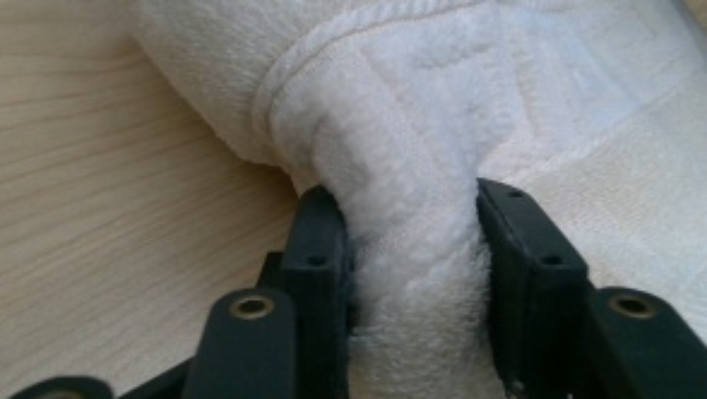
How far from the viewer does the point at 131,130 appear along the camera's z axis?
13.7 centimetres

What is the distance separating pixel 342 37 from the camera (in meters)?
0.09

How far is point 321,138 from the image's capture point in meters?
0.09

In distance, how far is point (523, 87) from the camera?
0.14 meters

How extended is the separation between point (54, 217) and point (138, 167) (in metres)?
0.02

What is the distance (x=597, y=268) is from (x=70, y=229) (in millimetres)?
128

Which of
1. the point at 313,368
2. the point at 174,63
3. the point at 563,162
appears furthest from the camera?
the point at 563,162

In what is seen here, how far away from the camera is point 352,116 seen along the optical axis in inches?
3.51

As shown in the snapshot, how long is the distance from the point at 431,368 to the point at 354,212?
2.8 centimetres

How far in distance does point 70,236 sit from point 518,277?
0.318 ft

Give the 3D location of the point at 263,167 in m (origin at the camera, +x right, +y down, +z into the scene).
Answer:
(-0.025, -0.009, 0.144)

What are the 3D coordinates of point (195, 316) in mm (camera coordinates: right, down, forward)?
(-35, 26, 117)

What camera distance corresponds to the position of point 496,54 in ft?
0.42

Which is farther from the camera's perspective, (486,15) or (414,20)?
(486,15)

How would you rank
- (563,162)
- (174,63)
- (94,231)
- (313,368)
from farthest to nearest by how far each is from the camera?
(563,162) → (94,231) → (174,63) → (313,368)

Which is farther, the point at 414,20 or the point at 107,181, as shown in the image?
the point at 107,181

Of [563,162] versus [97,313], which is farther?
[563,162]

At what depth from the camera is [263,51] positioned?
0.306ft

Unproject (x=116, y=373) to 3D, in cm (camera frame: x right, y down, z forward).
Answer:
(-4.8, 3.5, 10.6)

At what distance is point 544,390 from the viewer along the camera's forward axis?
8.0 centimetres

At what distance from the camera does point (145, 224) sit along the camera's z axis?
12.5 centimetres

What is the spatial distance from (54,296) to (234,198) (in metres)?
0.05

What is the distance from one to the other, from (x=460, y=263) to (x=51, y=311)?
0.08 metres
